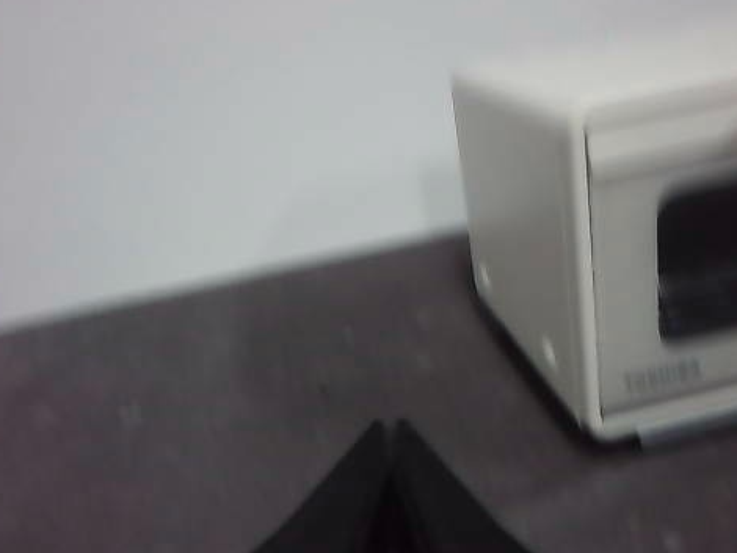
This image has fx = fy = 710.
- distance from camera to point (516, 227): 41.9 centimeters
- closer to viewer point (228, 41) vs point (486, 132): Point (486, 132)
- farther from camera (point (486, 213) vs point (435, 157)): Point (435, 157)
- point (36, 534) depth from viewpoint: 43.1 centimeters
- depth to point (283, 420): 49.7 centimeters
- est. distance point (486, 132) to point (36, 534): 36.2 centimeters
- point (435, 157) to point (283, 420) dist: 36.1 centimeters
